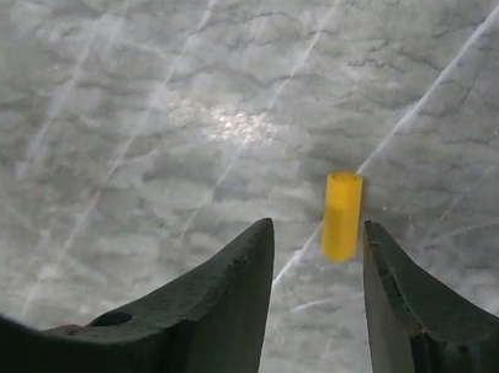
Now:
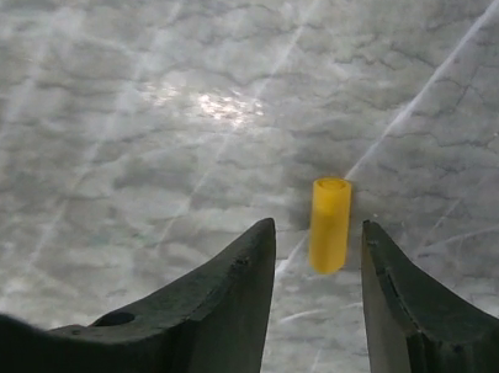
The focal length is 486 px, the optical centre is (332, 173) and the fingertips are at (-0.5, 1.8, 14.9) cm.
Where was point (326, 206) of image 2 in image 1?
[338, 199]
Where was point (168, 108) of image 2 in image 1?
[195, 107]
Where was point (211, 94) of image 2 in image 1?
[235, 93]
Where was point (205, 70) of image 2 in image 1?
[230, 72]
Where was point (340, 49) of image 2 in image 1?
[353, 53]
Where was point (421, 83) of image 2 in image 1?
[427, 84]
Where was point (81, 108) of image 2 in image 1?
[117, 106]
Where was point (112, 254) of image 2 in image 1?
[139, 242]
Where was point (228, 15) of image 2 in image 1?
[252, 22]
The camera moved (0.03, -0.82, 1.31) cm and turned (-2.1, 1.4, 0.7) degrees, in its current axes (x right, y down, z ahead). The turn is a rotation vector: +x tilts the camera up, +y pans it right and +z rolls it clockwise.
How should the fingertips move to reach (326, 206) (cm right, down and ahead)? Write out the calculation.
Match in image 1: (338, 199)
Lens distortion: small
Corrected for the turn = (338, 199) rotated by (2.1, -1.4, -0.7) degrees = (326, 181)
Disparity in y = 181 - 206 = -25 px
Pixels from centre = 181 - 173 = 8 px
Depth = (focal length · move down - pixels from centre · move ahead) / disparity = (486 · (-0.82) - 8 · 1.31) / (-25) = (-398.52 - 10.48) / (-25) = -409 / (-25) = 16.4 cm
Right of the camera = (x - centre x) · depth / focal length = (326 - 332) · 16.4 / 486 = -0.2 cm
Down from the camera = (y - centre y) · depth / focal length = (206 - 173) · 16.4 / 486 = 1.1 cm
From the fingertips = (right, down, depth) - fingertips = (-0.2, 1.1, 16.4) - (-0.5, 1.8, 14.9) = (0.3, -0.7, 1.5) cm
Between the fingers? maybe
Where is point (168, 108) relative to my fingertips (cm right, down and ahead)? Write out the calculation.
Match in image 1: (195, 107)
Lens distortion: small
Corrected for the turn = (195, 107) rotated by (2.1, -1.4, -0.7) degrees = (180, 90)
Disparity in y = 90 - 108 = -18 px
Pixels from centre = 90 - 173 = -83 px
Depth = (focal length · move down - pixels from centre · move ahead) / disparity = (486 · (-0.82) - (-83) · 1.31) / (-18) = (-398.52 - (-108.73)) / (-18) = -289.79 / (-18) = 16.1 cm
Right of the camera = (x - centre x) · depth / focal length = (168 - 332) · 16.1 / 486 = -5.4 cm
Down from the camera = (y - centre y) · depth / focal length = (108 - 173) · 16.1 / 486 = -2.2 cm
From the fingertips = (right, down, depth) - fingertips = (-5.4, -2.2, 16.1) - (-0.5, 1.8, 14.9) = (-4.9, -4.0, 1.2) cm
Between the fingers? no
